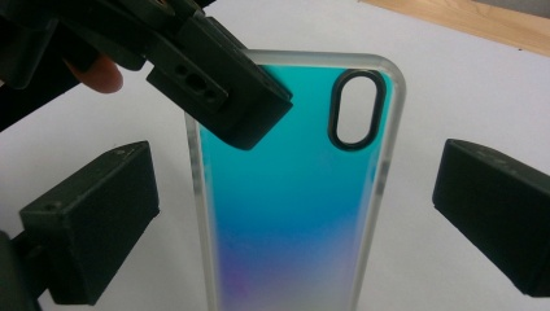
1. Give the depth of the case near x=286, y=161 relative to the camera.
around 10.7 cm
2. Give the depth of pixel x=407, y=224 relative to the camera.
around 21.0 cm
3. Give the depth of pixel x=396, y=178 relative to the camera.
around 23.3 cm
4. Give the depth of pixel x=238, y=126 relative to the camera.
around 8.8 cm
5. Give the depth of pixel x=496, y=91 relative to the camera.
around 26.5 cm
